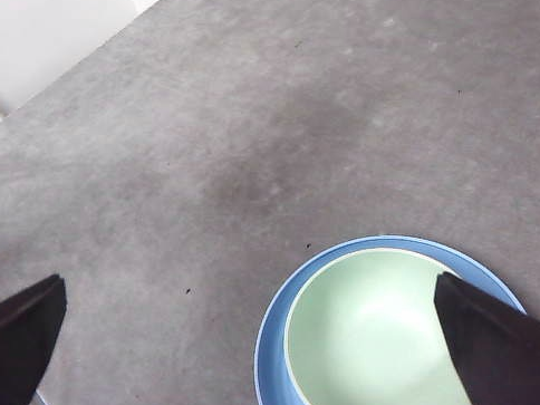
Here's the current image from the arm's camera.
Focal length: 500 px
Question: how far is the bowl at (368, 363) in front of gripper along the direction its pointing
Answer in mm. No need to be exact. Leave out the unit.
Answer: 201

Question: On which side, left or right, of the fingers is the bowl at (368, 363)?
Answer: right

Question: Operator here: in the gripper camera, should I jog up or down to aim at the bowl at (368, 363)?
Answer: down

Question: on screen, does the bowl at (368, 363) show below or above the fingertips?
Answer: below

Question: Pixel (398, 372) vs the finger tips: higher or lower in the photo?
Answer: lower

